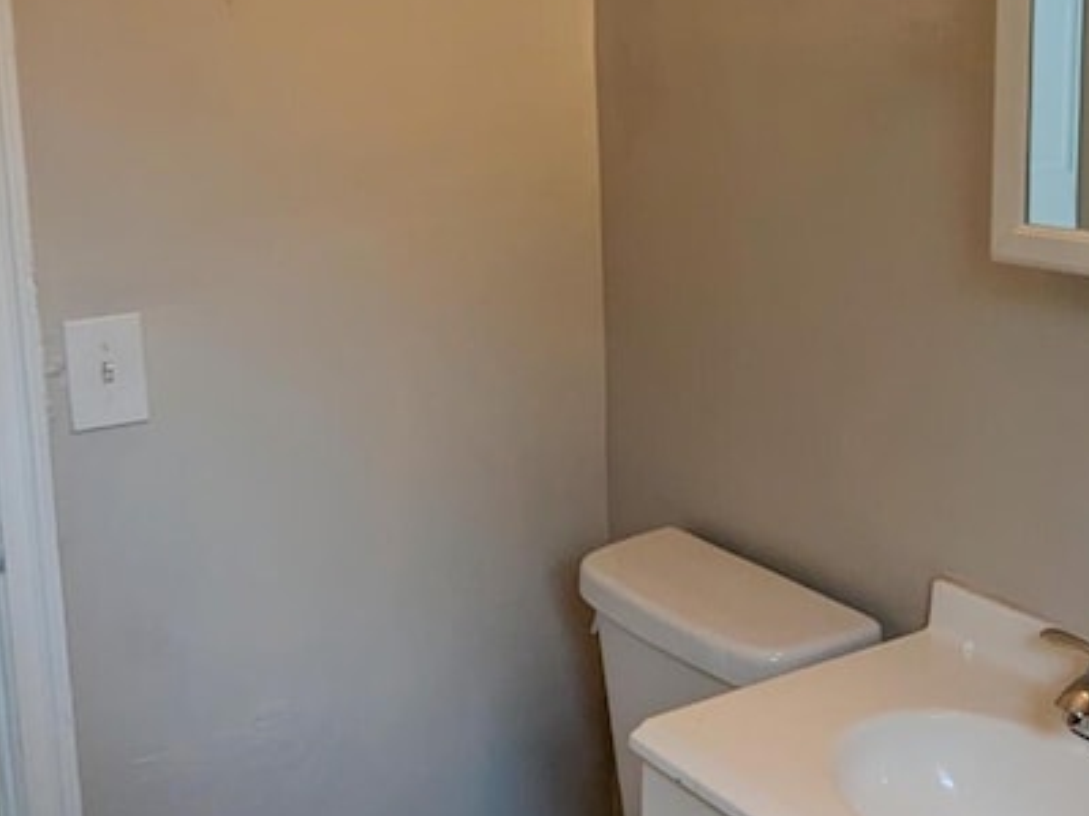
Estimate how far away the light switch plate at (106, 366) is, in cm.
168.2
